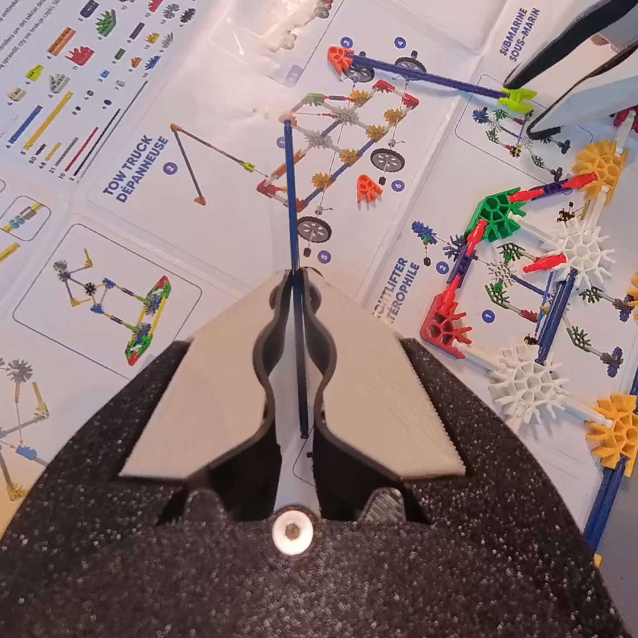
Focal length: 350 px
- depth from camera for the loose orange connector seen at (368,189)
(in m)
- 0.182 metres
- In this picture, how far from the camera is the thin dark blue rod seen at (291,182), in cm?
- 17.4 centimetres
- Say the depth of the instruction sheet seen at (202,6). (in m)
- 0.184 metres
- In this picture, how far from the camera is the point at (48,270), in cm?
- 15.4 centimetres
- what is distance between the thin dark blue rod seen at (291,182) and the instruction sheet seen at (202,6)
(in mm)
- 114 millimetres
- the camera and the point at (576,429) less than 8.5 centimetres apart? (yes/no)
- no
